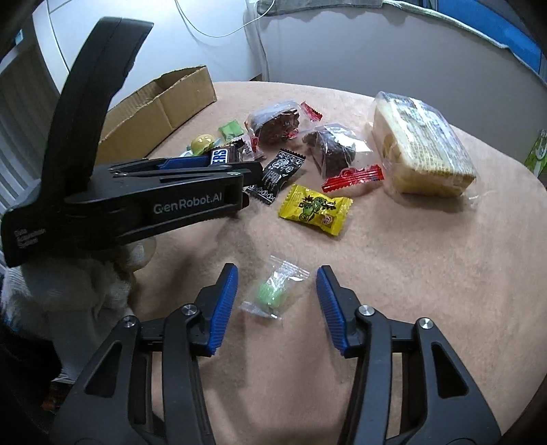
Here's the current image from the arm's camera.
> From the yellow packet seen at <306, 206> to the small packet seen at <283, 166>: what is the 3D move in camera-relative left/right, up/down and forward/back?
left: 1.5 cm; up: 3.4 cm; forward: 2.3 cm
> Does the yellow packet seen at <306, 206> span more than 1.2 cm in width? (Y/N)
Y
